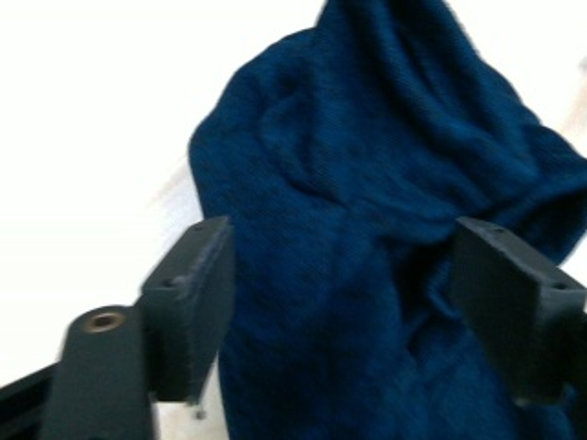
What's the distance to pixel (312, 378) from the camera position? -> approx. 16.9 cm
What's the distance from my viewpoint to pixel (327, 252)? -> approx. 17.6 cm
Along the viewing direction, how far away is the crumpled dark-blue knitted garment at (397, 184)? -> approx. 19.5 cm
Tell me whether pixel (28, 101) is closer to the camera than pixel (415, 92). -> no
